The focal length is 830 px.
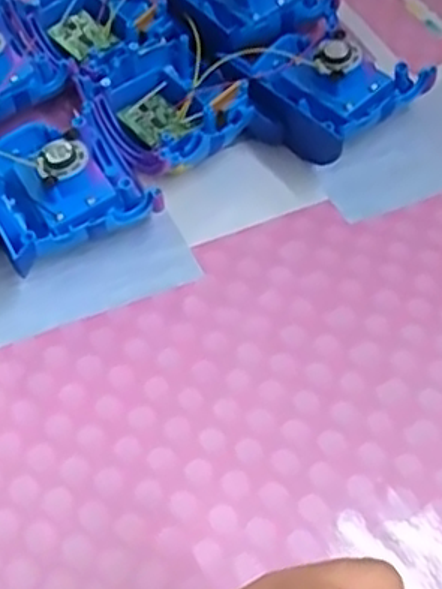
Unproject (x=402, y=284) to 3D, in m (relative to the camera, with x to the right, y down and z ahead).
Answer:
(0.089, -0.005, 0.422)

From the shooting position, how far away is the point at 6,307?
39.8 centimetres

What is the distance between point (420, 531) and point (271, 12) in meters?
0.30

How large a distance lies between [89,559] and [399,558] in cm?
12.3

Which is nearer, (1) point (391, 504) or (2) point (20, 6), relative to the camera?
(1) point (391, 504)

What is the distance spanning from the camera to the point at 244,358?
1.284ft

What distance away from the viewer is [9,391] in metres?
0.37

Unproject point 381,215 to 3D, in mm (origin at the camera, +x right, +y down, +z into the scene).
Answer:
(85, -42, 452)

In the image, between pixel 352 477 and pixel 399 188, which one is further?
pixel 399 188

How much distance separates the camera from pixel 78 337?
0.39 meters

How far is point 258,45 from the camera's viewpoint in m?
0.48

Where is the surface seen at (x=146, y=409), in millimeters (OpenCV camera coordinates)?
(-33, 51, 371)

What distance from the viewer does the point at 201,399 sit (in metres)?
0.38

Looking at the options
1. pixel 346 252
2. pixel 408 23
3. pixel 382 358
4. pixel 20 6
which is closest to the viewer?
pixel 382 358

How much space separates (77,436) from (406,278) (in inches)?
7.18

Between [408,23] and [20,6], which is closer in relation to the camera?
[20,6]

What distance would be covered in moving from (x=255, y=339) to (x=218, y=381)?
0.096ft

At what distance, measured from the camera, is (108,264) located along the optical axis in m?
0.42

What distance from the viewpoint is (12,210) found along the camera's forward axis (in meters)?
0.43

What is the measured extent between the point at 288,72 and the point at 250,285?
0.465ft

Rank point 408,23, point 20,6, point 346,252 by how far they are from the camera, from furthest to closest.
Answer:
point 408,23, point 20,6, point 346,252

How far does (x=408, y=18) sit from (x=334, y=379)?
0.29 m

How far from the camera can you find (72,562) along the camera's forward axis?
331 mm
